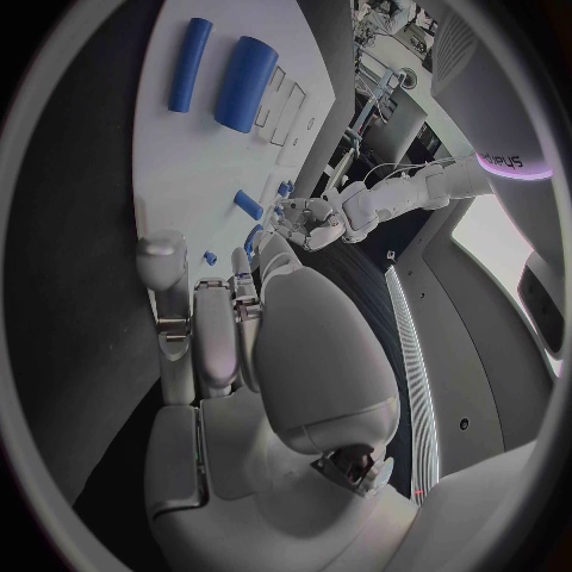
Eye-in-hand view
Can you tell how far point (221, 112) is from the camera in centimeters?

8.9

i need the depth for point (207, 205)
Use centimeters.

15.7

So how far away from us is point (281, 193) in this picture in centimeters?

30.6

Estimate how far from the lens point (212, 135) is. Use centimeters.

11.0

